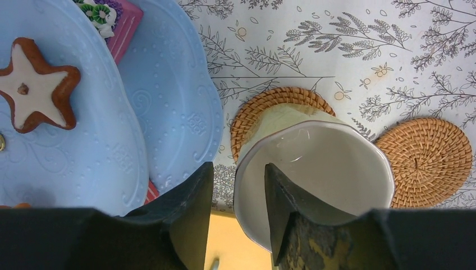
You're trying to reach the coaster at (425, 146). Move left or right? Right
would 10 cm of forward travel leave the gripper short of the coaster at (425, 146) No
